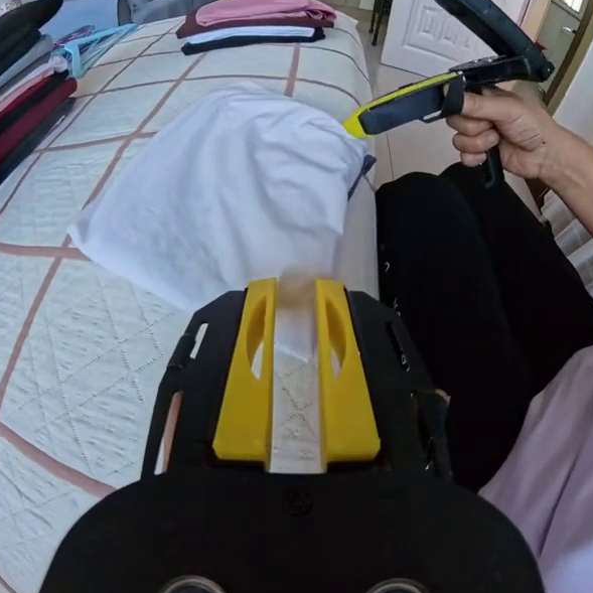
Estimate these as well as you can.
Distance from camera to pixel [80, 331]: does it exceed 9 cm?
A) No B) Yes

B

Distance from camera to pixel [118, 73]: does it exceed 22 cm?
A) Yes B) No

A

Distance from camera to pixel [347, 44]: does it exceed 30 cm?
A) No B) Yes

B

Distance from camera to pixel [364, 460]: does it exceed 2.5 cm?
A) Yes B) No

A

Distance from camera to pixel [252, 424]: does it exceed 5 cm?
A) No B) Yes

B

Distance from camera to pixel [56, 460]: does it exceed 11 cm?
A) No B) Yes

B

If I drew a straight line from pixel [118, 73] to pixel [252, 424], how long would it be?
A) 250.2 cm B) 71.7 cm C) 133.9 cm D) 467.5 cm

B

